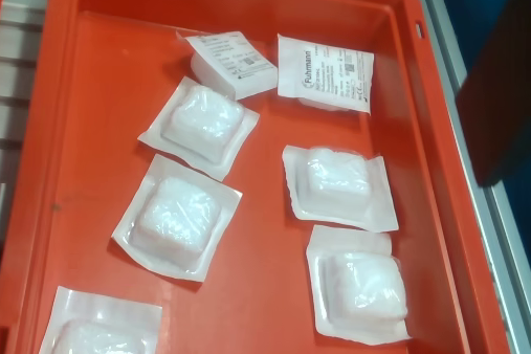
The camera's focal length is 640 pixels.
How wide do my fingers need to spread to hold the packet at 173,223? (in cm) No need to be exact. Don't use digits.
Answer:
Seven centimetres
